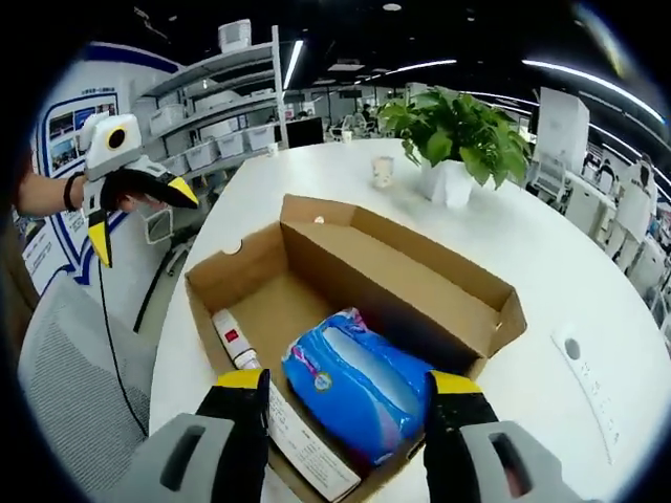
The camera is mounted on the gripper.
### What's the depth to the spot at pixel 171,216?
1.190m.

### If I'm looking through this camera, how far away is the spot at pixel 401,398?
0.146m.

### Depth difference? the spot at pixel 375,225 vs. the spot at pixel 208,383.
0.163m.

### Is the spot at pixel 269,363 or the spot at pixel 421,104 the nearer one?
The spot at pixel 269,363.

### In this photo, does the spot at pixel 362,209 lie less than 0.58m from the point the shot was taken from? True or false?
True.

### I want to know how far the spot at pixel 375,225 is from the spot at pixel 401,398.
0.279m.

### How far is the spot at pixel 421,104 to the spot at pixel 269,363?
0.480m.

